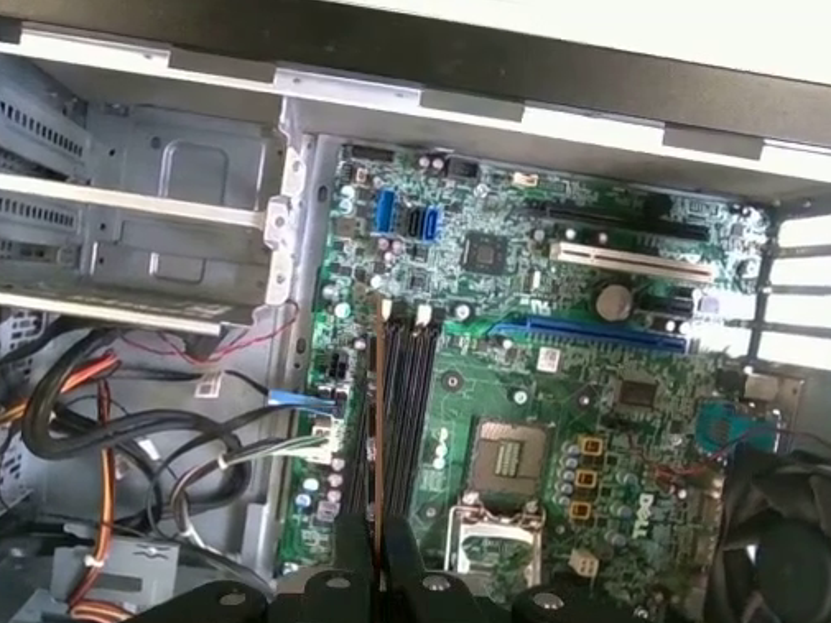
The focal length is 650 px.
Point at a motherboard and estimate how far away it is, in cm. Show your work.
Pixel: (560, 316)
Opposite edges: (313, 356), (778, 419)
Size in pixels = √((778 - 313)² + (419 - 356)²) = 469 px
True size ≈ 24.5 cm
Distance = focal length × true size / size in pixels = 650 × 24.5 / 469 = 34.0 cm
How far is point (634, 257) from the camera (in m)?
0.341
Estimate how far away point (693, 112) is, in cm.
19.5
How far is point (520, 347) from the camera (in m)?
0.359
